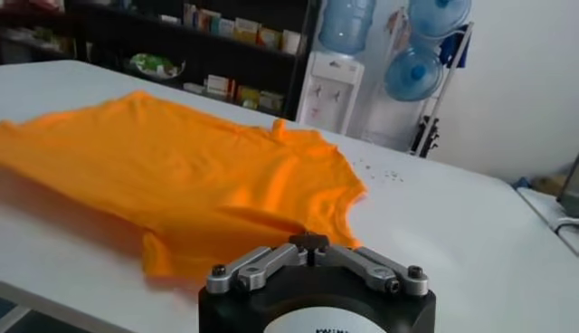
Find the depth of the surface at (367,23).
152.1 cm

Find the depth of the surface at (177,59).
205.8 cm

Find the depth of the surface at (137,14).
193.8 cm

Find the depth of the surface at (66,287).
25.8 cm

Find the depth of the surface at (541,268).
43.5 cm

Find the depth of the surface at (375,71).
176.2 cm

